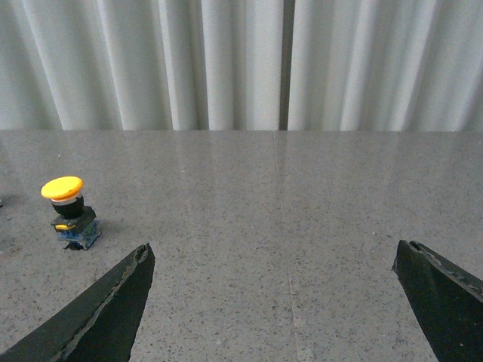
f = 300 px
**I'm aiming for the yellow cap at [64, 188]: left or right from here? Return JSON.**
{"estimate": "left"}

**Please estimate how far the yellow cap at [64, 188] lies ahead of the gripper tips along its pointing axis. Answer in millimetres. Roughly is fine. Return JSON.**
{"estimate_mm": 184}

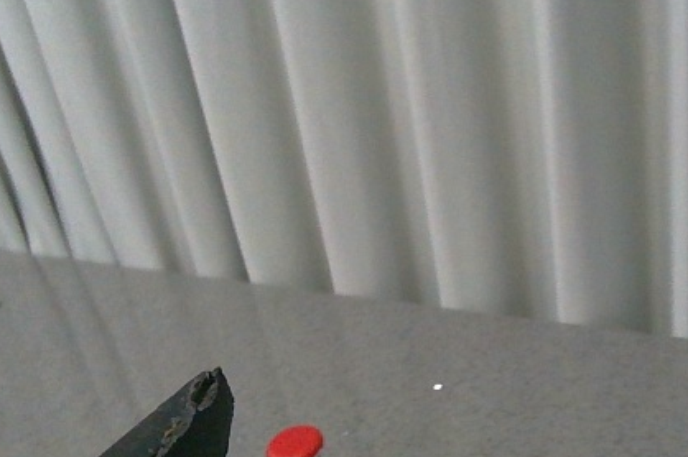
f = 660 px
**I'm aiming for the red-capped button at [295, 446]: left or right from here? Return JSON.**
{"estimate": "left"}

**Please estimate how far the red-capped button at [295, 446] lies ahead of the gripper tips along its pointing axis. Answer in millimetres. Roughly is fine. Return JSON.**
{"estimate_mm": 225}

